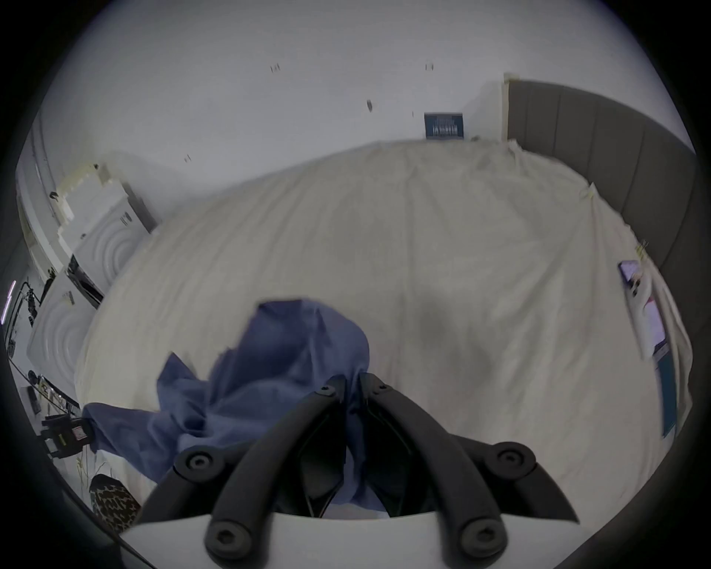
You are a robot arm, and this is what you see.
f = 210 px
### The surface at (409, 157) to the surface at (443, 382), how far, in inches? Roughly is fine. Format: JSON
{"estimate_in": 23}

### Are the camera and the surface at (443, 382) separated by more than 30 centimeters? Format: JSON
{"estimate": false}

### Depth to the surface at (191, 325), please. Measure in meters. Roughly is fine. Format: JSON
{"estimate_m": 0.28}

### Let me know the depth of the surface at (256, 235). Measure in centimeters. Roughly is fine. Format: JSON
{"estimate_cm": 41}

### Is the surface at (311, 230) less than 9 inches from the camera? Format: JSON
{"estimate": false}

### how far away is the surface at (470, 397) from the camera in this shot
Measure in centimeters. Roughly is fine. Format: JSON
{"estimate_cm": 16}

